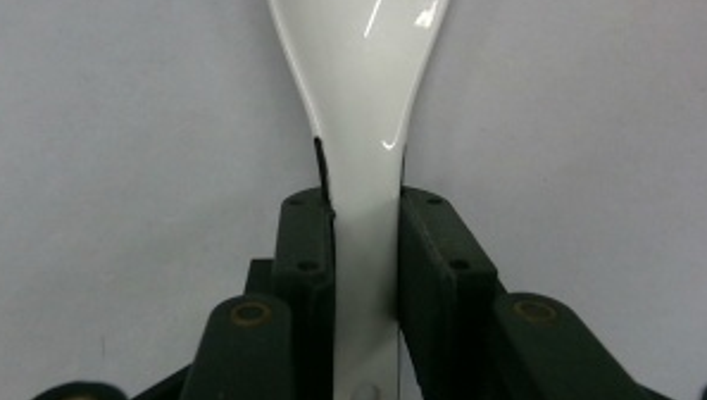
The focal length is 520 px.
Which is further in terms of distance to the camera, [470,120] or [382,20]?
[470,120]

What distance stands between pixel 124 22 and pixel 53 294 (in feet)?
0.197

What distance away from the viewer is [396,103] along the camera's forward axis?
0.299 feet

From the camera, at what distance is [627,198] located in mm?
119

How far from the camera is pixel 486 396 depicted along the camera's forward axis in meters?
0.069

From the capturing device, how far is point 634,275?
4.71 inches

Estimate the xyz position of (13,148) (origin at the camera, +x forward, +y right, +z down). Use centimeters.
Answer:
(10.4, -7.2, -1.1)

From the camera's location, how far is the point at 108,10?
0.106m

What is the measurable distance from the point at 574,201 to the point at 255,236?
7.1 centimetres

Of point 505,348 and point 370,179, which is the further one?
point 370,179

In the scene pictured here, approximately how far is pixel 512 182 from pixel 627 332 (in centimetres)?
4.3

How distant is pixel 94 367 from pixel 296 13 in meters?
0.084

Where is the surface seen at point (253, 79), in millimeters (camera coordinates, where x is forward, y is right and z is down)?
(110, -22, -26)

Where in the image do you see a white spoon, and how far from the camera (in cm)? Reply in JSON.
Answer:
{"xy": [365, 53], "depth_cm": 8.7}

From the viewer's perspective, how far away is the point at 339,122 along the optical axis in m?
0.086

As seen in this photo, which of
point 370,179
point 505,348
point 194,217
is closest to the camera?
point 505,348

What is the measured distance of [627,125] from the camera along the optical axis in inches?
4.68

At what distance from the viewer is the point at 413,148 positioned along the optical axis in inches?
4.47
